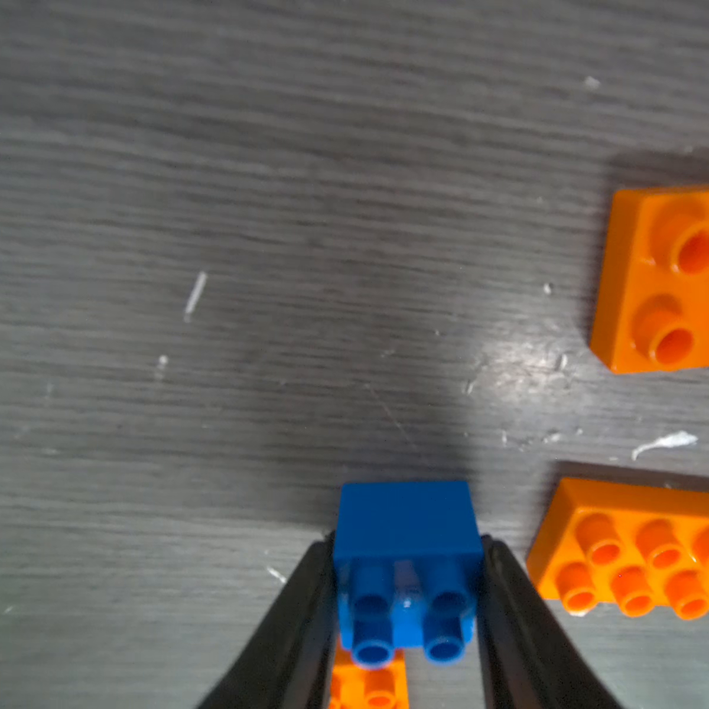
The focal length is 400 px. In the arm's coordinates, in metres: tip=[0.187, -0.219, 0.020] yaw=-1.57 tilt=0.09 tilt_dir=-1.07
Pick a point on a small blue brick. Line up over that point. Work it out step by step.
Small blue brick: at (406, 534)
Going straight down, the gripper lands at: (397, 567)
Offset right in the image ≈ 0.001 m
Offset up in the image ≈ 0.019 m
Image right, in the arm's axes = (cos(yaw), sin(yaw)) = (cos(-1.57), sin(-1.57)) = (0.001, -1.000)
Image up, in the arm's axes = (-sin(yaw), cos(yaw)) = (1.000, 0.001)
Move = offset right * image right + offset up * image up = 0.001 * (0.001, -1.000) + 0.019 * (1.000, 0.001) = (0.019, -0.001) m
Goal = tip + move = (0.187, -0.219) + (0.019, -0.001) = (0.206, -0.220) m
Distance to move = sqrt(0.019^2 + (-0.001)^2) = 0.019 m
Lined up before the move (within 0.02 m)? 0.019 < 0.02, so yes
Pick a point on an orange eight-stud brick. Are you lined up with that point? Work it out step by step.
Orange eight-stud brick: at (663, 553)
Going straight down, the gripper lands at: (397, 567)
Offset right in the image ≈ 0.065 m
Offset up in the image ≈ 0.001 m
Image right, in the arm's axes = (cos(yaw), sin(yaw)) = (cos(-1.57), sin(-1.57)) = (0.001, -1.000)
Image up, in the arm's axes = (-sin(yaw), cos(yaw)) = (1.000, 0.001)
Move = offset right * image right + offset up * image up = 0.065 * (0.001, -1.000) + 0.001 * (1.000, 0.001) = (0.001, -0.065) m
Goal = tip + move = (0.187, -0.219) + (0.001, -0.065) = (0.188, -0.284) m
Distance to move = sqrt(0.001^2 + (-0.065)^2) = 0.065 m
Lined up (within 0.02 m)? 0.065 >= 0.02, so no
